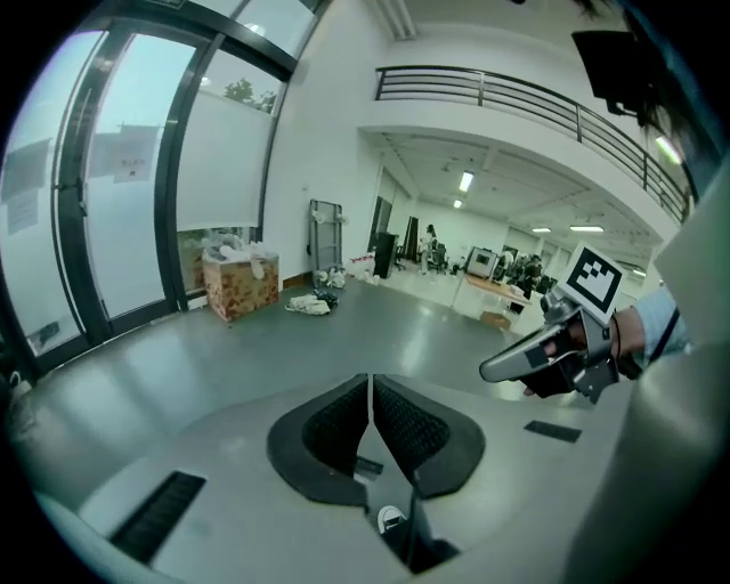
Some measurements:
I'd like the distance from the camera to the cardboard box seen at 240,284. Give it in feet. Number only.
3.9

I'd like the distance from the camera to pixel 389,197. Give it in feet. Number only.
14.5

I'd like the distance from the camera to pixel 462,383. Give it in feet. Number only.
3.5

I'd like the distance from the camera to pixel 439,233. Give it in feet. Number only.
19.9

I'd like the distance from the camera to pixel 420,315. Give it in feet. Number only.
6.5

I'd like the distance from the camera to pixel 333,254. Give it in feet. Number only.
7.6

Estimate depth: pixel 261,164. Give it in feet. Number only.
4.3

How far off is pixel 335,242 from whoever took this picture, in feet? Number only.
7.6

